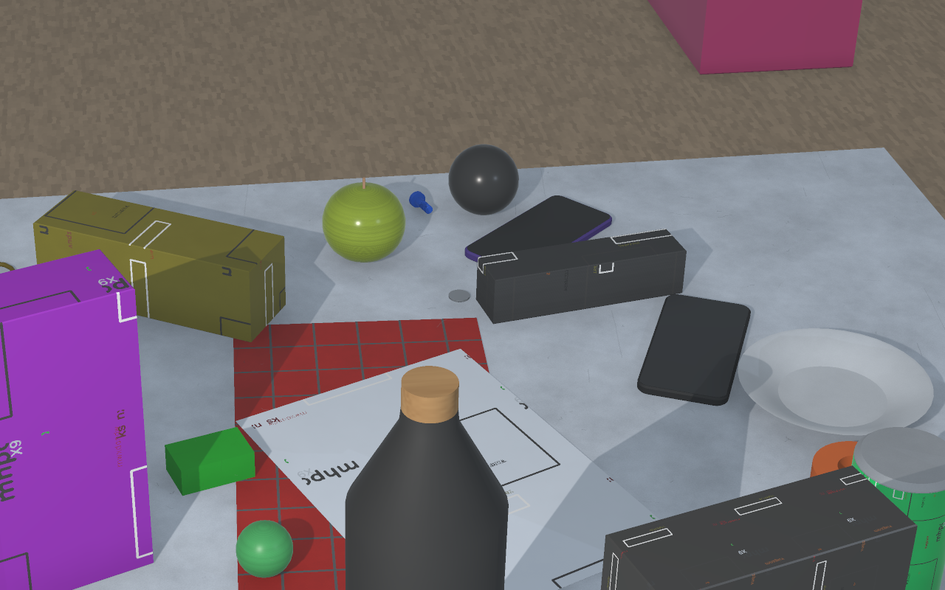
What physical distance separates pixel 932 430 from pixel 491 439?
353mm

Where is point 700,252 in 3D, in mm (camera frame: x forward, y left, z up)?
(1736, -210, 39)

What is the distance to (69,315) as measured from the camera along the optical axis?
119.3cm

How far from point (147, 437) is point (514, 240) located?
0.428 meters

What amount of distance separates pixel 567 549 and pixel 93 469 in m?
0.341

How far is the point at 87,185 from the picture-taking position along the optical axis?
3760 mm

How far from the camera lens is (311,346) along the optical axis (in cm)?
157.5

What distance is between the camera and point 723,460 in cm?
145.5

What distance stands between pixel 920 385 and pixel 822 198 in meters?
0.356

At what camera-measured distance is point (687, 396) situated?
4.987ft

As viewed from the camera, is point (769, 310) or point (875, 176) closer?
point (769, 310)

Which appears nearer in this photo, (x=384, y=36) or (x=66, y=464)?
(x=66, y=464)

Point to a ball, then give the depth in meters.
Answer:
(483, 179), 1.741 meters

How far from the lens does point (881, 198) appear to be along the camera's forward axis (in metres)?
1.840

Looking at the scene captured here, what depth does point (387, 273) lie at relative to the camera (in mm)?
1684

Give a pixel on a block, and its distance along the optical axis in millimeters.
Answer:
[210, 461], 1392 millimeters

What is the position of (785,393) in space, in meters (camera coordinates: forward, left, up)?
(1.531, -0.255, -0.080)

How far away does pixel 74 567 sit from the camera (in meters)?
1.290

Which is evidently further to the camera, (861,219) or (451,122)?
(451,122)
